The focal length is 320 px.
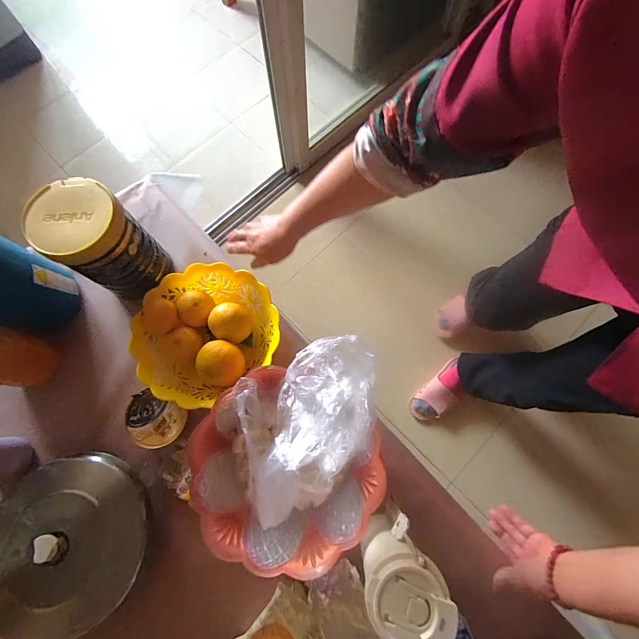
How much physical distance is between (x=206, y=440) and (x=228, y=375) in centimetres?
11.0

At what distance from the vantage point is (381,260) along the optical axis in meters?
1.06

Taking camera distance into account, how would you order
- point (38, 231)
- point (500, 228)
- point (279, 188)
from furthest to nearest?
point (279, 188), point (500, 228), point (38, 231)

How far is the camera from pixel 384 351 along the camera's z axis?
3.639ft

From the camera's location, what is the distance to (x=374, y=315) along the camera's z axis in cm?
111.1

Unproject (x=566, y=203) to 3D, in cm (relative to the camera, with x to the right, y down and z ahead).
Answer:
(71.2, -33.3, 93.0)

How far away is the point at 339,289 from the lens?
1.08m

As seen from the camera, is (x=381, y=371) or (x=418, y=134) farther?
(x=381, y=371)

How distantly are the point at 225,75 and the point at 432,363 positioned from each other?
5.747 ft

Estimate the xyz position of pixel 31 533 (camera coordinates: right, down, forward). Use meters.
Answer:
(-0.431, 0.320, 0.483)

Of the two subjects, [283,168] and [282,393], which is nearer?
[282,393]

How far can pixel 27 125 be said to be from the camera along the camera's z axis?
1.26 m

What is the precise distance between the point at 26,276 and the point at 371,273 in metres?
0.85

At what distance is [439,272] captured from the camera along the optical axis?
3.546 feet

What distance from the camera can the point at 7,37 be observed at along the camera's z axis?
128.6 centimetres

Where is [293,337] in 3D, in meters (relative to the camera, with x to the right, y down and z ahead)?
(-0.085, 0.061, 1.078)

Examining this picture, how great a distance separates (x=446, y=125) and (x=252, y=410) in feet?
1.34

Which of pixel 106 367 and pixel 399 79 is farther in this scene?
pixel 399 79

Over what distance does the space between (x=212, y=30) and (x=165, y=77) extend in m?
0.34

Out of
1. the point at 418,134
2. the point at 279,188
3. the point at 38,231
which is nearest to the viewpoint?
the point at 418,134

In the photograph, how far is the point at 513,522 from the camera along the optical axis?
518mm

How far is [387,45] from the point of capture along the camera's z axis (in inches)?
52.69

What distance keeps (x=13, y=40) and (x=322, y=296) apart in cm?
161.4
